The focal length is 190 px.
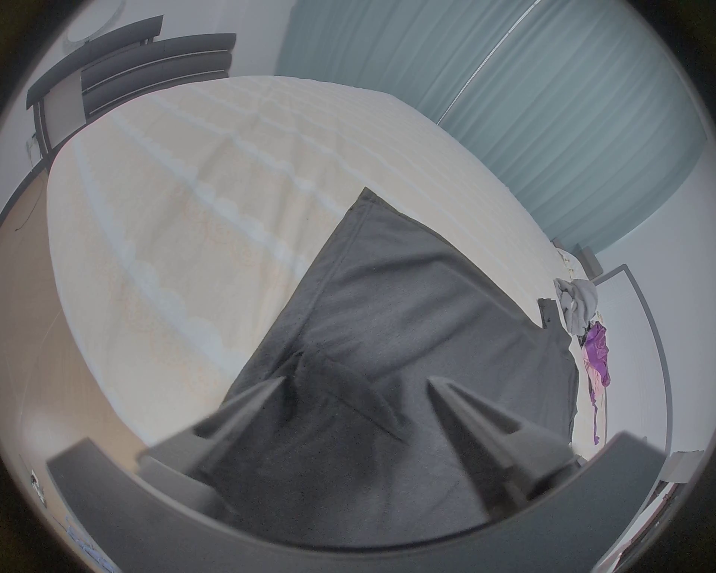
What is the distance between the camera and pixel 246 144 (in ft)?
0.55

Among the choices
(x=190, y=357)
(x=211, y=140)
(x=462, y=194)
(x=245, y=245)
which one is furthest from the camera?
(x=462, y=194)

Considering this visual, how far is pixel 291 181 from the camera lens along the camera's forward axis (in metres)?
0.17

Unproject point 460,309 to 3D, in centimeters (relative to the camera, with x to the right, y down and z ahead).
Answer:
(10.3, 2.3, 17.8)

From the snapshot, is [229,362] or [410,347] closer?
[229,362]

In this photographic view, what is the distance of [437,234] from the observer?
206mm

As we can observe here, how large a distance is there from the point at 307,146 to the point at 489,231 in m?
0.35

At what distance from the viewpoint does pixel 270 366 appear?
97 mm

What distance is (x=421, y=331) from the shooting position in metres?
0.15

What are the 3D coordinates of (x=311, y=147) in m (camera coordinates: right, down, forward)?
(-0.057, -0.175, 0.208)

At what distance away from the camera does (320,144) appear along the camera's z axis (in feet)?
0.71

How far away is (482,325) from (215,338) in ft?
0.76

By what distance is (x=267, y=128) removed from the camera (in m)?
0.20

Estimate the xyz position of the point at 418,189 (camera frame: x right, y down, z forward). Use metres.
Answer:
(0.093, -0.146, 0.268)

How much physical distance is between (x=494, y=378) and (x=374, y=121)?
1.739 feet

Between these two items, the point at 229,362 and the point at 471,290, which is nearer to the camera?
the point at 229,362

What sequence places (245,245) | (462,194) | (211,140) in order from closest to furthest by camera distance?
(245,245), (211,140), (462,194)

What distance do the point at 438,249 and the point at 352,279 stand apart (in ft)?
0.36

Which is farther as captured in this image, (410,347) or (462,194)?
(462,194)

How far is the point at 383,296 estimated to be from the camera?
0.481 feet

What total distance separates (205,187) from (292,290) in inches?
4.75

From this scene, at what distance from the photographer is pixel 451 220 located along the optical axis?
26.9 cm

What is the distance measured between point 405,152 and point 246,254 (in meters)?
0.36
